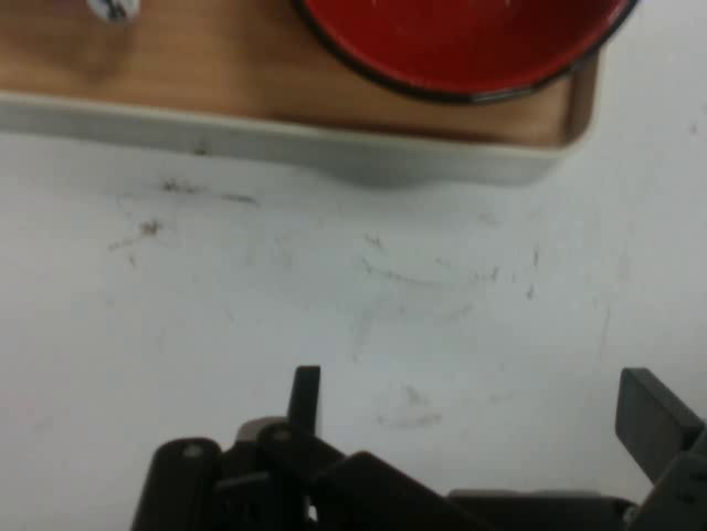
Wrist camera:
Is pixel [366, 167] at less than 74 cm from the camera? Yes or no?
Yes.
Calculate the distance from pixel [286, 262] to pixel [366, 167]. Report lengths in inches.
2.5
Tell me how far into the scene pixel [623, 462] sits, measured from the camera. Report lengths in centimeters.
34.2
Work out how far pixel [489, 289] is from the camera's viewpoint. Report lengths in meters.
0.337
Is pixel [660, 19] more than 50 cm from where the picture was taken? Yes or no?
No.
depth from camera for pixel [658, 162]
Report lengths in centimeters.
33.3
